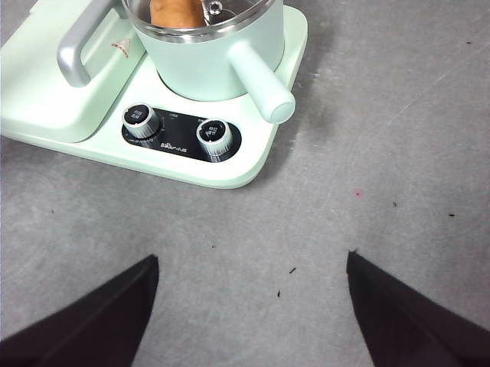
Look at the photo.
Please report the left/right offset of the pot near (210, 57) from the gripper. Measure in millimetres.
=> Left by 38 millimetres
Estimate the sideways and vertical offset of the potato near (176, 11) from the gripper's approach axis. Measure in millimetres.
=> Left by 72 millimetres, then up by 105 millimetres
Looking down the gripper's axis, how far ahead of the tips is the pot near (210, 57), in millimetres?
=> 236 millimetres
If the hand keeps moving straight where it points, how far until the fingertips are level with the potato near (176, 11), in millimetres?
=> 265 millimetres
